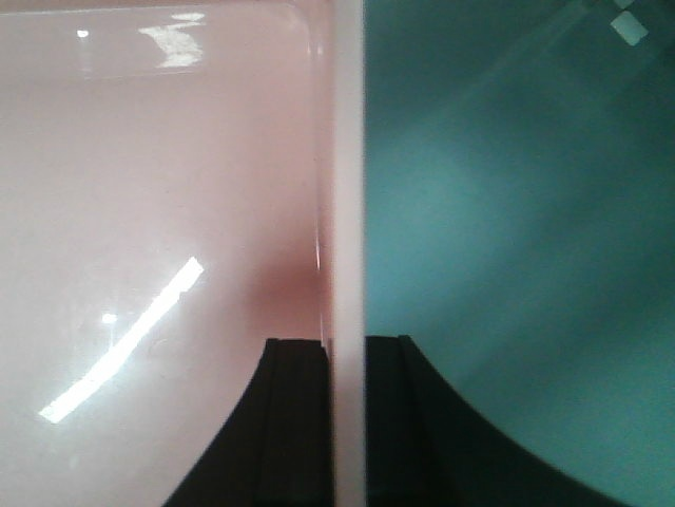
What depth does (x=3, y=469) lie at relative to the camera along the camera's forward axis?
169 millimetres

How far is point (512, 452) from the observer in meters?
0.072

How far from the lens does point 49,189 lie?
0.170 meters

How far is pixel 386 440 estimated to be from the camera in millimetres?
78

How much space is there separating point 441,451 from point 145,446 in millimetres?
132

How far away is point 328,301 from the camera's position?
0.171 metres

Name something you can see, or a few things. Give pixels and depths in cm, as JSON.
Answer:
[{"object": "pink bin", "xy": [159, 212], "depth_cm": 17.0}]

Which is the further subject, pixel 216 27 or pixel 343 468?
pixel 216 27

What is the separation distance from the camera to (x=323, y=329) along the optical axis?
17.4cm

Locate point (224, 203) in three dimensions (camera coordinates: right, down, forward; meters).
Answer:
(-0.037, -0.011, 0.172)

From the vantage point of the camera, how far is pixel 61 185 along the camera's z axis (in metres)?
0.170

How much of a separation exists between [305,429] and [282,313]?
9.5cm

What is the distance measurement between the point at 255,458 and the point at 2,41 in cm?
16.6

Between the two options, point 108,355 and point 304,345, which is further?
point 108,355

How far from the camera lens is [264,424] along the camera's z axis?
0.081m

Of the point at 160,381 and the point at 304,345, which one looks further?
the point at 160,381

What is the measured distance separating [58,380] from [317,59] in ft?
0.441

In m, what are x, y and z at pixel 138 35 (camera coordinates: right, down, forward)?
(-0.065, -0.066, 0.172)
